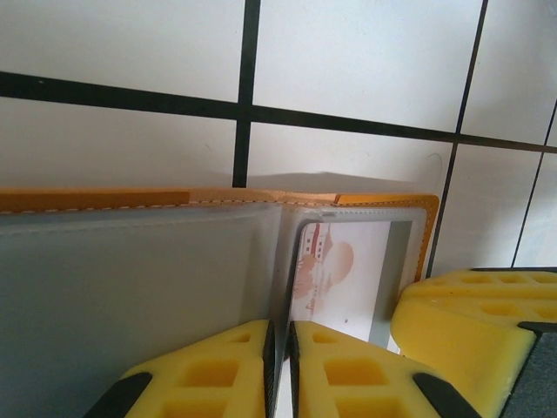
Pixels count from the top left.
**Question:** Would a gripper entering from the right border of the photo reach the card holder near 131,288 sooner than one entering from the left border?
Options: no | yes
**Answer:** no

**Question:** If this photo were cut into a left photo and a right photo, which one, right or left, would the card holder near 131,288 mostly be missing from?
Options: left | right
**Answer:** right

